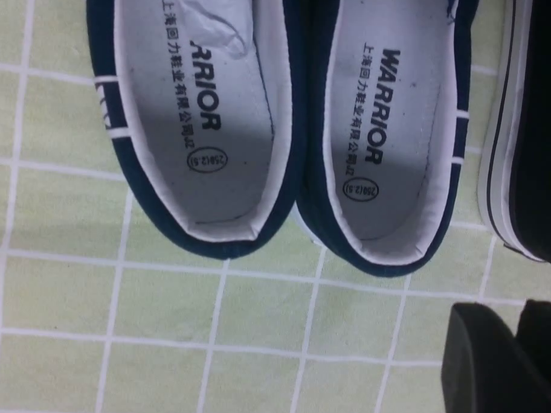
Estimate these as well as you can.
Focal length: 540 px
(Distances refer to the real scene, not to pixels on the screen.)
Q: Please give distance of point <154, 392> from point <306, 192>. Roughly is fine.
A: 5 inches
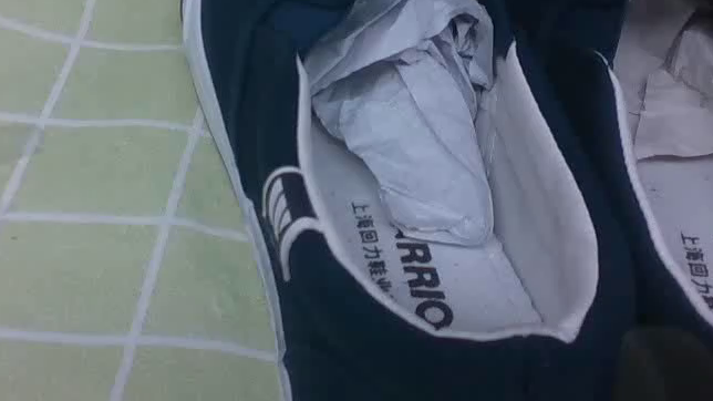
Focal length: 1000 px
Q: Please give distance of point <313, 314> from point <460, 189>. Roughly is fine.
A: 3 inches
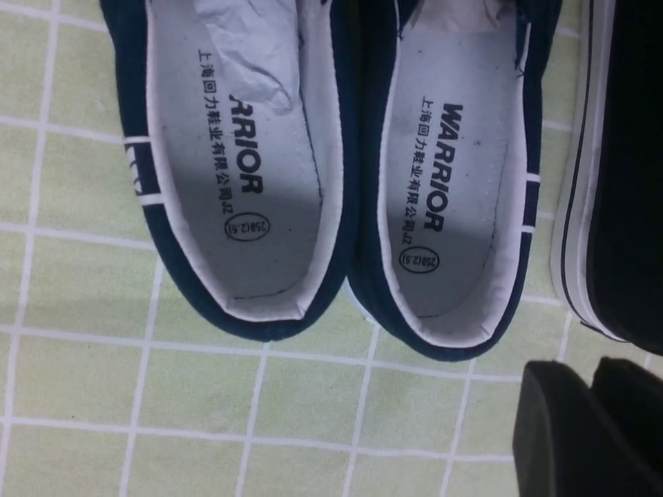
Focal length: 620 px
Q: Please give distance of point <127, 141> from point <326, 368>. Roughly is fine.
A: 5 inches
